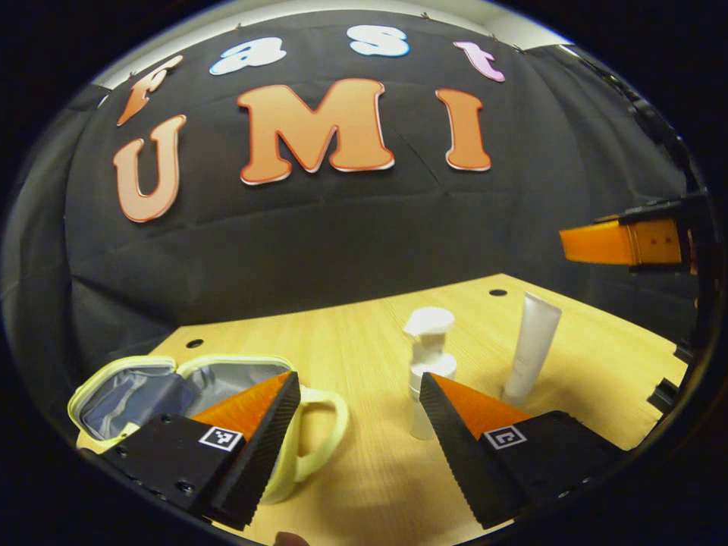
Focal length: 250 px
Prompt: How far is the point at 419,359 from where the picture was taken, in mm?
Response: 191 millimeters.

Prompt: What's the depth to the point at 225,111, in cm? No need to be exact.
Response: 41 centimeters.

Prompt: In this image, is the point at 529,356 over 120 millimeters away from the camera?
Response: Yes.

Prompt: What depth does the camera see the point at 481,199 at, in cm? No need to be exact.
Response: 65 centimeters.

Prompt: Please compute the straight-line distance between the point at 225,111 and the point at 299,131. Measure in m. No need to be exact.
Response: 0.23 meters.

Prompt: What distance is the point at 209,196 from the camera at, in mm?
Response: 506 millimeters.

